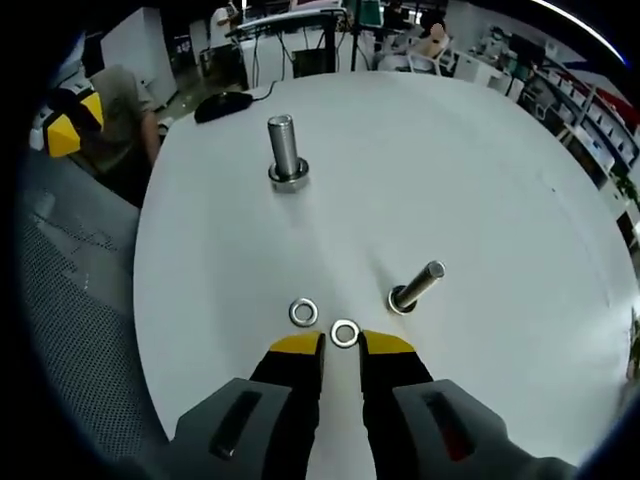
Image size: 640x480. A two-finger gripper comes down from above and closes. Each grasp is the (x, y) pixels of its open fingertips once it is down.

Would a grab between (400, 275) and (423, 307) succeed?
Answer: Yes

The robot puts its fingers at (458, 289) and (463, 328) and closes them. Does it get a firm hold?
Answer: No

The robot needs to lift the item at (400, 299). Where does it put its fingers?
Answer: [[384, 326], [436, 257]]

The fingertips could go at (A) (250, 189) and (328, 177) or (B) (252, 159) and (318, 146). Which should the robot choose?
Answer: B

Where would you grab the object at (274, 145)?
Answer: [[255, 157], [315, 146]]

